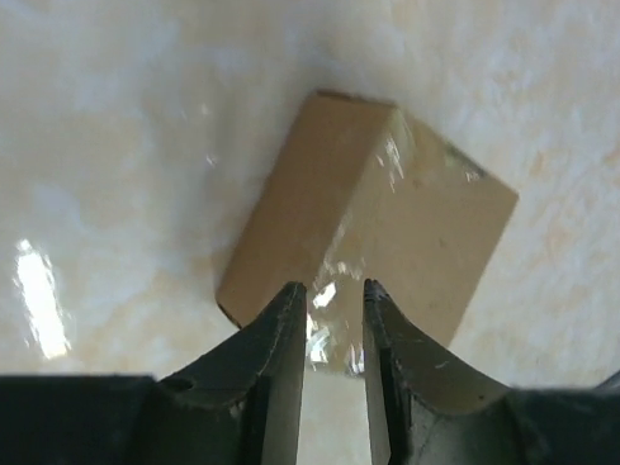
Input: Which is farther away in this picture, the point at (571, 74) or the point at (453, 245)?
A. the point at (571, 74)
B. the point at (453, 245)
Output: A
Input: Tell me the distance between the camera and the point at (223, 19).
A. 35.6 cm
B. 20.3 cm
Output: B
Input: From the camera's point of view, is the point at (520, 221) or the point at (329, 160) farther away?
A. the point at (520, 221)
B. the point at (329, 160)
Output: A
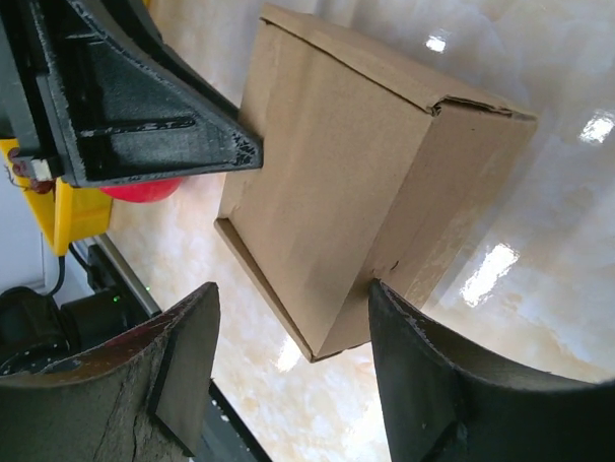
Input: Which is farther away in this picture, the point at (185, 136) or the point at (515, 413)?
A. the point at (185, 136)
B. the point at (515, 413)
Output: A
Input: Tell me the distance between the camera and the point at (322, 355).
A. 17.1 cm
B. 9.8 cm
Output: A
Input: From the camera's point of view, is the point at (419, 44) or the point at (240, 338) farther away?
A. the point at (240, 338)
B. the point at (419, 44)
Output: A
